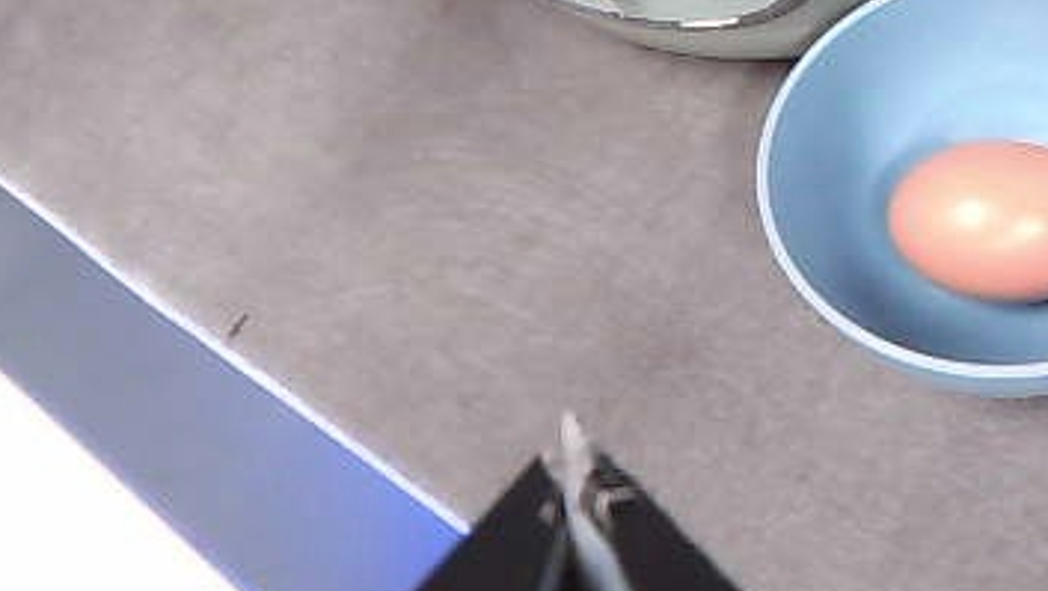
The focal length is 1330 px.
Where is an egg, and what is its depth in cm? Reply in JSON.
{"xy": [999, 218], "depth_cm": 34.6}
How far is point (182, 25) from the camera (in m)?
0.532
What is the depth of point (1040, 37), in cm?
36.9
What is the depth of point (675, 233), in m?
0.417
